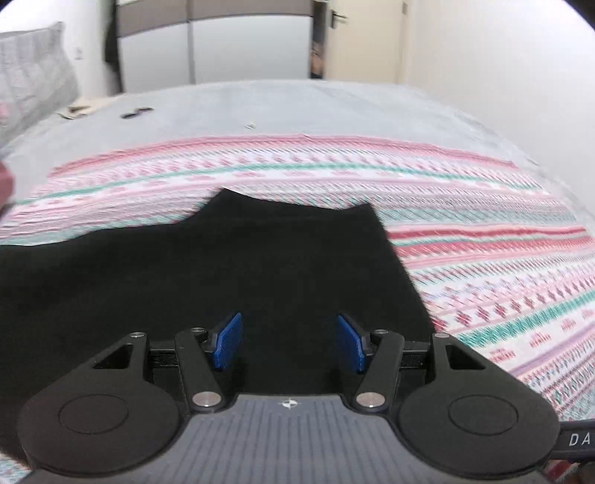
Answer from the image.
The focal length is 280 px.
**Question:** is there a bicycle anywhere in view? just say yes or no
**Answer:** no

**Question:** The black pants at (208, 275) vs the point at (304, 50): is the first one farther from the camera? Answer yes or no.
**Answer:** no

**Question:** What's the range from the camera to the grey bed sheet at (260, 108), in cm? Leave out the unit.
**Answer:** 71.5

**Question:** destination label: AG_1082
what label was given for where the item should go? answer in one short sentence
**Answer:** the destination label is AG_1082.

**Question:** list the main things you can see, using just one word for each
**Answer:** fabric, blanket, bed, pillow, door, gripper

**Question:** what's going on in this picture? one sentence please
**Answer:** a gripper with blue-tipped fingers is in front of a piece of black clothing or fabric spread out on a patterned cloth on a bed.

